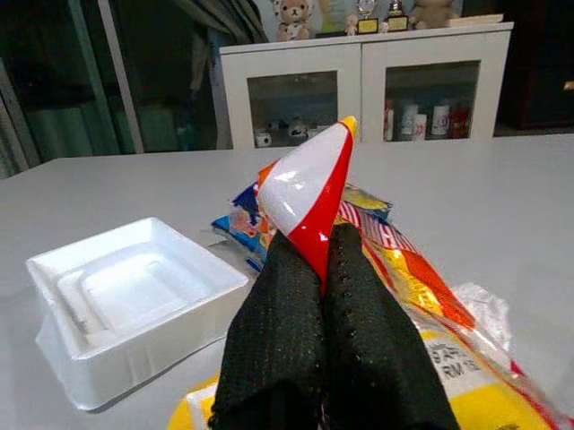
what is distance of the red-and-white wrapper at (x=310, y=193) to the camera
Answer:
7.7 cm.
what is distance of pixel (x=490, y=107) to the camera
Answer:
91.0 cm.
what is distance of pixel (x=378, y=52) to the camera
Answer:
89.0 cm.
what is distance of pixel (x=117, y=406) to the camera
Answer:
18.9 cm.
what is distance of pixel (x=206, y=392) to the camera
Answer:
16.1 cm.
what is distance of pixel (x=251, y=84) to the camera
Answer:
94.7 cm.
